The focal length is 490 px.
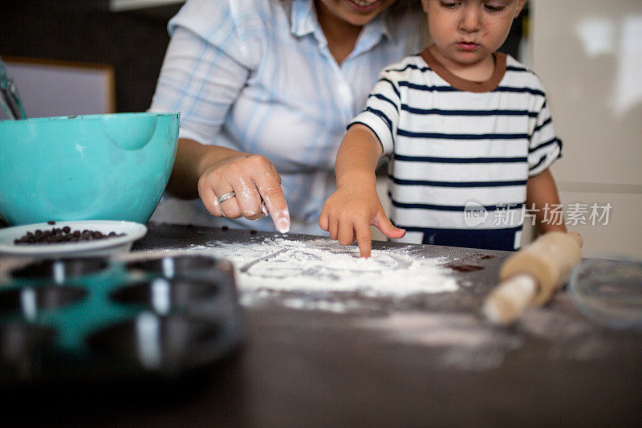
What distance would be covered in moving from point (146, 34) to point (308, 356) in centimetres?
380

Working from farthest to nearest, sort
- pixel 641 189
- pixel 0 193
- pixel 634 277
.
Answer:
pixel 641 189 > pixel 0 193 > pixel 634 277

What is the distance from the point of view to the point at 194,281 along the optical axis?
38 centimetres

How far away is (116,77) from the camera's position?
351cm

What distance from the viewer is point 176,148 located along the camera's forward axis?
0.72 metres

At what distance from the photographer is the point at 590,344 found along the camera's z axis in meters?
0.34

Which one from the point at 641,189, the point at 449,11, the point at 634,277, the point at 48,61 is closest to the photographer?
the point at 634,277

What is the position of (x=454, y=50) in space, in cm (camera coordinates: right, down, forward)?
(27, -33, 99)

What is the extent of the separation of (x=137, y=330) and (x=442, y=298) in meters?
0.25

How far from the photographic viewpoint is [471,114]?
3.50 feet

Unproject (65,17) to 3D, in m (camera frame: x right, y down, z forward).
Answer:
(-1.66, -1.27, 3.18)

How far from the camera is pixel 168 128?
2.23 feet

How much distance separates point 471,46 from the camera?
3.17 feet

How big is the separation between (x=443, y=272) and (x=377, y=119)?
1.63 feet

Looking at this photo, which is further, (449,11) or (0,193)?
(449,11)

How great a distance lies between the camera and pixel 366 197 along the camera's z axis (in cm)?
66

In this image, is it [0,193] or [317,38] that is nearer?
[0,193]

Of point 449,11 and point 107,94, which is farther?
point 107,94

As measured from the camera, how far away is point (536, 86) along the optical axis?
110cm

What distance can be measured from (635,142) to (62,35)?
327 centimetres

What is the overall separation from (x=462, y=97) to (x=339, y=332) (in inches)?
32.9

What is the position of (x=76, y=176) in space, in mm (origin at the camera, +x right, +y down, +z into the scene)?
(-307, -47, 616)

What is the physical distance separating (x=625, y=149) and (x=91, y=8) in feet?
10.7
